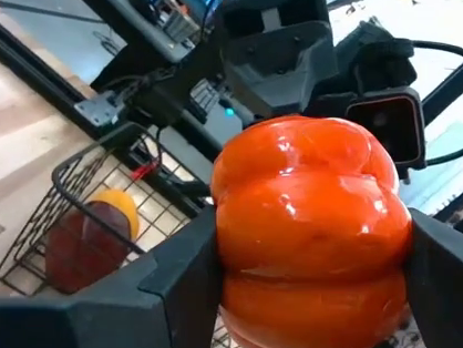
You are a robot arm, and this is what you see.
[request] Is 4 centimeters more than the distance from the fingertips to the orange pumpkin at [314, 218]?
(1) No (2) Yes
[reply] (2)
